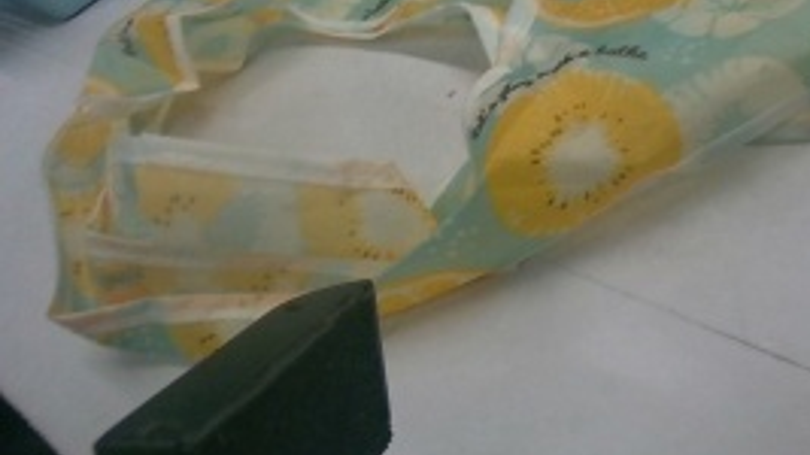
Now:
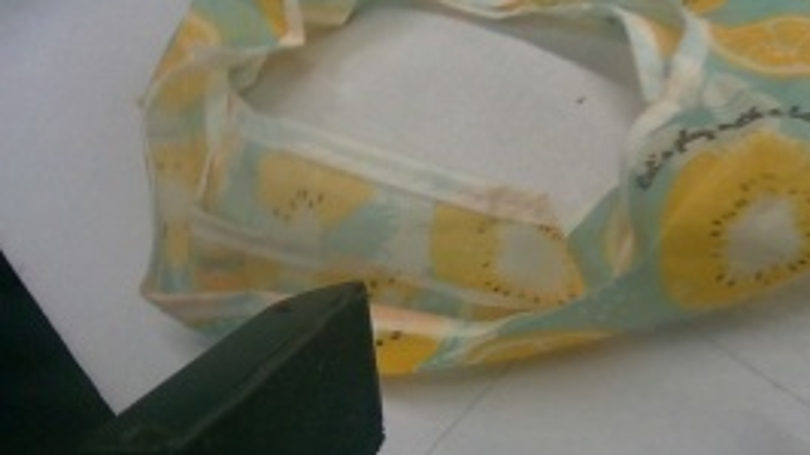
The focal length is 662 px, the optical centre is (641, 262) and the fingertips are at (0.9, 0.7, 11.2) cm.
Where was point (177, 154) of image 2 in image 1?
[85, 200]
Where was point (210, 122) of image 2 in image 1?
[108, 164]
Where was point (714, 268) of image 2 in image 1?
[543, 193]
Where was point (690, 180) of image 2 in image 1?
[508, 120]
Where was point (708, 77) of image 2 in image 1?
[533, 39]
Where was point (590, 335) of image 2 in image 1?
[452, 277]
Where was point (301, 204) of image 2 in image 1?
[177, 209]
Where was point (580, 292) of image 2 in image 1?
[428, 235]
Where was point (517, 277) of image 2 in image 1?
[381, 239]
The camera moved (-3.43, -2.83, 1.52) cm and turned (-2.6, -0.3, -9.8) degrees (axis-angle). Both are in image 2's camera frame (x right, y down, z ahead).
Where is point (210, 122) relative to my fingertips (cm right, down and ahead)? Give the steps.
Match in image 1: (108, 164)
Lens distortion: small
Corrected for the turn = (108, 164) rotated by (2.6, 0.3, 9.8) degrees = (135, 44)
Parallax in y = 44 - 122 = -78 px
Pixels from centre = 44 - 262 = -218 px
Depth = (focal length * move down - pixels from centre * move ahead) / parallax = (662 * (-2.83) - (-218) * 1.52) / (-78) = (-1873.46 - (-331.36)) / (-78) = -1542.1 / (-78) = 19.8 cm
Right of the camera: about -13.1 cm
Down from the camera: about -4.2 cm
Offset = (right, down, depth) - fingertips = (-13.1, -4.2, 19.8) - (0.9, 0.7, 11.2) = (-14.0, -4.9, 8.6) cm
Between the fingers? no
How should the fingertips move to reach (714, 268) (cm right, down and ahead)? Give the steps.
Match in image 1: (543, 193)
Lens distortion: small
Corrected for the turn = (543, 193) rotated by (2.6, 0.3, 9.8) degrees = (562, 147)
Parallax in x = 562 - 714 = -152 px
Pixels from centre = 562 - 641 = -79 px
Depth = (focal length * move right - pixels from centre * move ahead) / parallax = (662 * (-3.43) - (-79) * 1.52) / (-152) = (-2270.66 - (-120.08)) / (-152) = -2150.58 / (-152) = 14.1 cm
Right of the camera = (x - centre x) * depth / focal length = (714 - 641) * 14.1 / 662 = 1.6 cm
Down from the camera = (y - centre y) * depth / focal length = (268 - 262) * 14.1 / 662 = 0.1 cm
Offset = (right, down, depth) - fingertips = (1.6, 0.1, 14.1) - (0.9, 0.7, 11.2) = (0.7, -0.6, 2.9) cm
Between the fingers? no
